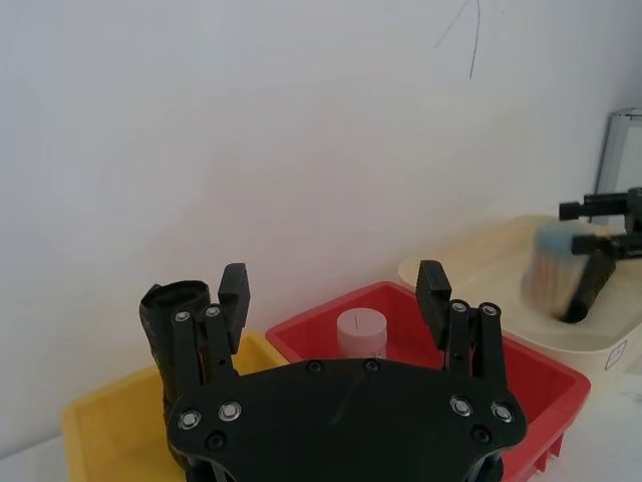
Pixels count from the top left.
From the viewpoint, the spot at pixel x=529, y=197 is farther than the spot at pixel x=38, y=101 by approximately 15.5 inches.
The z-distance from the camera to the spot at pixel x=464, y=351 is 5.5 inches.
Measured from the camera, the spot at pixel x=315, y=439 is 3.9 inches away.
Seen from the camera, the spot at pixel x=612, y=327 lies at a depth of 20.2 inches.
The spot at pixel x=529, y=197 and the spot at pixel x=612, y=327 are 10.6 inches apart.
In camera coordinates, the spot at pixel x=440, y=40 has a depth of 19.0 inches.
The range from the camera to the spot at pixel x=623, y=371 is 17.4 inches.
